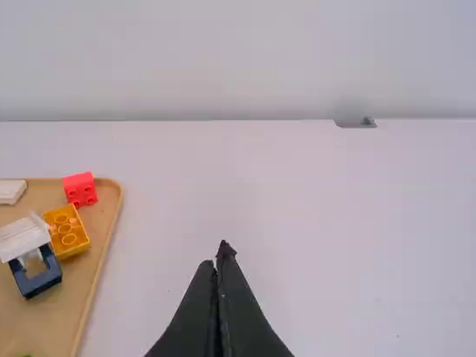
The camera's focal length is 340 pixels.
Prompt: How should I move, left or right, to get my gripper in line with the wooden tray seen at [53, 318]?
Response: Left

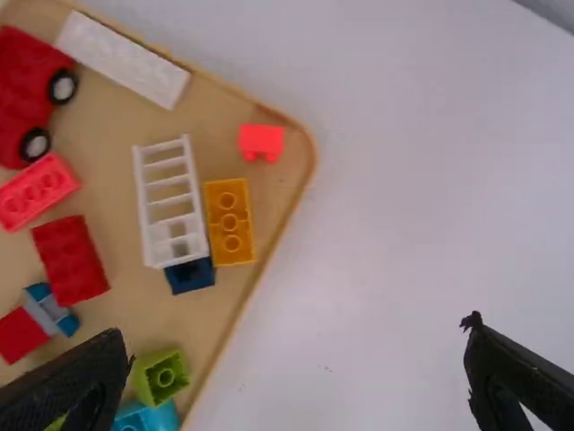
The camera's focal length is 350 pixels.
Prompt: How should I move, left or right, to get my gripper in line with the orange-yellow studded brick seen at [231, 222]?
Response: Left

